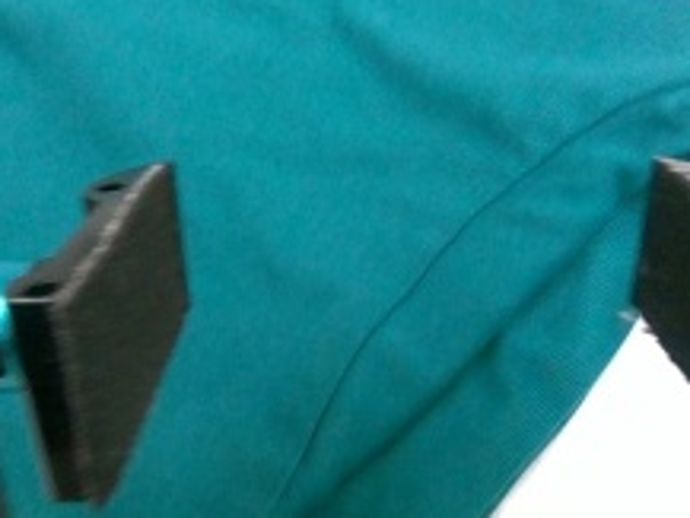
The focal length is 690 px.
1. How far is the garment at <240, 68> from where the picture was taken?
17.8 cm, roughly.
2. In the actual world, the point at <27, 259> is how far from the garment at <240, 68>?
7.0 cm or so.
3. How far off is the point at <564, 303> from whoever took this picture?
It's roughly 13.9 cm from the lens.
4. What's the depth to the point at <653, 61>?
Its depth is about 15.4 cm.
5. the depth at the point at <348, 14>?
Around 18.1 cm.
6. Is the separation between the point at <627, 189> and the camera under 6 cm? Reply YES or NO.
NO
